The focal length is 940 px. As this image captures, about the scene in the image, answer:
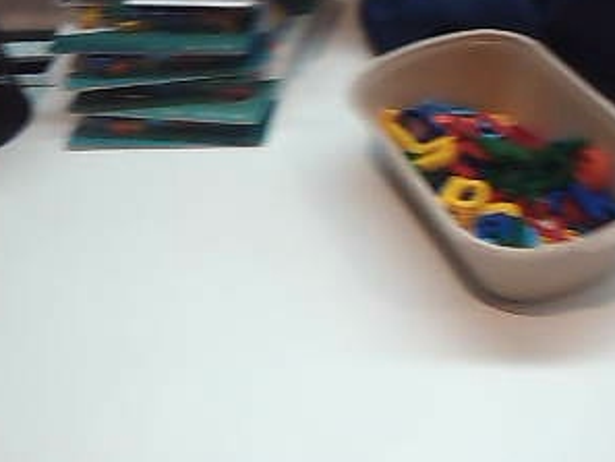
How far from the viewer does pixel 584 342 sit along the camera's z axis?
423 millimetres

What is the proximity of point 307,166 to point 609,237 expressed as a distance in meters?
0.202

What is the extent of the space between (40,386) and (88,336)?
0.115 ft

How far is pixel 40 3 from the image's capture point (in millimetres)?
748

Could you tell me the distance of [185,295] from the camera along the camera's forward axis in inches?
19.09

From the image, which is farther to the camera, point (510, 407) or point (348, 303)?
point (348, 303)

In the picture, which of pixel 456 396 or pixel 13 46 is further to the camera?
pixel 13 46

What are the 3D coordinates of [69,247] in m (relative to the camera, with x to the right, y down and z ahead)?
(-0.131, 0.010, 0.528)

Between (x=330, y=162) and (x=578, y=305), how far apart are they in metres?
0.179

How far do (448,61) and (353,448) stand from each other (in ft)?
0.824

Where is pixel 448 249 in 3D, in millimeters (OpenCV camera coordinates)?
(73, 10, 483)

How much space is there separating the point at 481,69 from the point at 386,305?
0.170 metres

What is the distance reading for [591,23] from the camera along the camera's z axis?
510 millimetres

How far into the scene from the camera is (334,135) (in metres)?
0.574

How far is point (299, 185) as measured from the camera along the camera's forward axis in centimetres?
54.1

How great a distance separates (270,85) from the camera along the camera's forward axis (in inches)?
23.55

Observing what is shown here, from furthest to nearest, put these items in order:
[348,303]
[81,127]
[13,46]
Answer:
[13,46], [81,127], [348,303]

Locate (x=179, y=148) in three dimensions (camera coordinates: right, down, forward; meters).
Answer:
(-0.079, -0.050, 0.587)

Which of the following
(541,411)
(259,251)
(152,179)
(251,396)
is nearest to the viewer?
(541,411)

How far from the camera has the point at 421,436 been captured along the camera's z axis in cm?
39.7

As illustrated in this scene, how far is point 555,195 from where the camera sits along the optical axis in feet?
1.592

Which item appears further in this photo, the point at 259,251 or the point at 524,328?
the point at 259,251

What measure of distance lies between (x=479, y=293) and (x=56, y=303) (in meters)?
0.218
